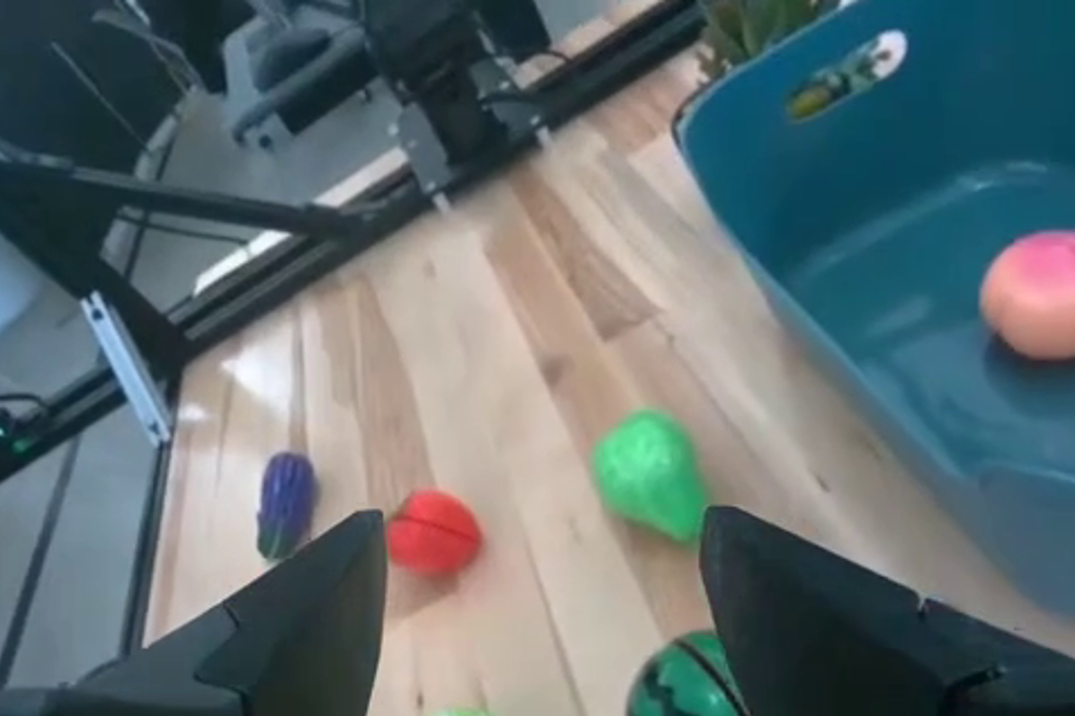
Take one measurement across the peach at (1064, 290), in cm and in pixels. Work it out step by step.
Actual span ≈ 5.0 cm
Endpoints: (1064, 233), (1064, 359)
Span in pixels = 359 − 233 = 126 px
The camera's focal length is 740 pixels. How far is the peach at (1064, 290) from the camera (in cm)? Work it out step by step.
Depth = focal length × actual span / span in pixels = 740 × 5.0 / 126 = 29.4 cm
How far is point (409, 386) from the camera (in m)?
0.517
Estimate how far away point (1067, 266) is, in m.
0.281
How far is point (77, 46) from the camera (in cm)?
376.6
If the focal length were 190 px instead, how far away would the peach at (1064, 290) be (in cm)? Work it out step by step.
Depth = focal length × actual span / span in pixels = 190 × 5.0 / 126 = 7.5 cm
